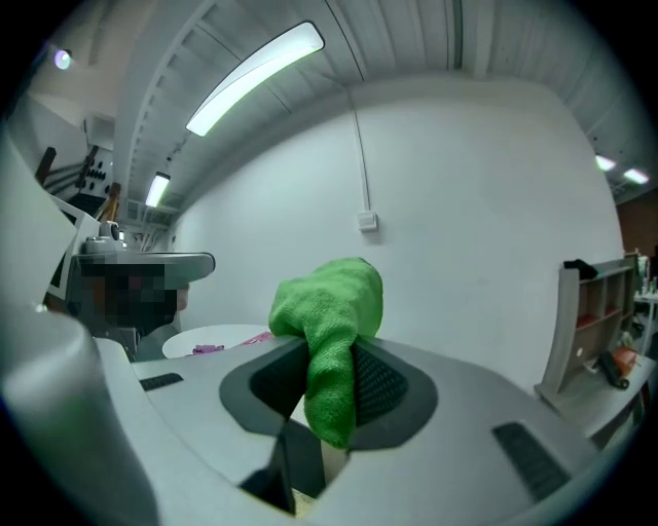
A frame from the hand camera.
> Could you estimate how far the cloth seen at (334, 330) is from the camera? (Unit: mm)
90 mm
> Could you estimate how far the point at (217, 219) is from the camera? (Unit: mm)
1395 mm
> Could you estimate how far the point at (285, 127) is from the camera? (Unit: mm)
1075 mm
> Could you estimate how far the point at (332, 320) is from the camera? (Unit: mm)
93 mm
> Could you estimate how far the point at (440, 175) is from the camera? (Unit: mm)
583 mm
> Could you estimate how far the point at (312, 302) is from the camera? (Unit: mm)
100 mm
